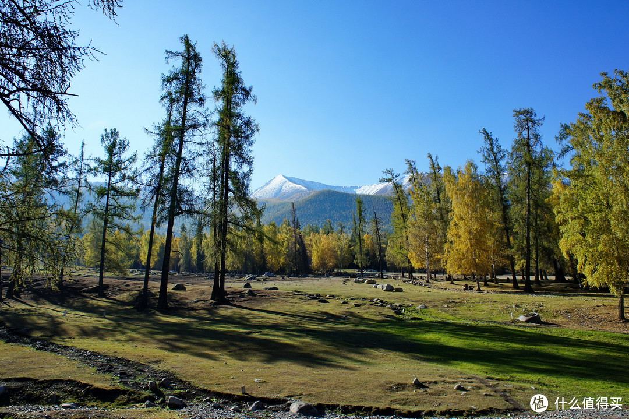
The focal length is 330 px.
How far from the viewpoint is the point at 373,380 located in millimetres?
8219

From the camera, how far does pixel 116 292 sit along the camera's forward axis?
29719 millimetres

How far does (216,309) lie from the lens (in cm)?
2142

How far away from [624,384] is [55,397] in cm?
1376

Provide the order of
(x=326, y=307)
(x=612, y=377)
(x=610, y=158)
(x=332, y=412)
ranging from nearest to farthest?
1. (x=332, y=412)
2. (x=612, y=377)
3. (x=610, y=158)
4. (x=326, y=307)

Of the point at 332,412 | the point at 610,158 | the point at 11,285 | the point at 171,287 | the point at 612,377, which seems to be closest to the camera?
the point at 332,412

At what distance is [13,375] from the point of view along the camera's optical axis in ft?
25.7

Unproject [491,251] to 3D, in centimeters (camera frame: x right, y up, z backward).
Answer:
(1751, -414, -3247)

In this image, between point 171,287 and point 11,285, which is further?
point 171,287

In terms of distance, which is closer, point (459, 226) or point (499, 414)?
point (499, 414)

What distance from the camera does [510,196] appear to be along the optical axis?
123ft

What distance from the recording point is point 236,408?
22.3 feet

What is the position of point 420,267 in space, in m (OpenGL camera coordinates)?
(14.16, -7.72, -44.06)

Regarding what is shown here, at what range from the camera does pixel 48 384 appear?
741cm

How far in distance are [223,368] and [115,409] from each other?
3.12 m

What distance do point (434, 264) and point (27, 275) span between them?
42.2 metres

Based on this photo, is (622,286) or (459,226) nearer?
(622,286)

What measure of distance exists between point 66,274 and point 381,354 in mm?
9843

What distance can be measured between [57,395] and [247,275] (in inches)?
2111

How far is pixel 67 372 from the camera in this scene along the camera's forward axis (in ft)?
27.0

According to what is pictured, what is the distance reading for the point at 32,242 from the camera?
7.38 m

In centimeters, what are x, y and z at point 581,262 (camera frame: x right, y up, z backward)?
(1457, -289, -1795)

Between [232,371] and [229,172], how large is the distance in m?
16.0
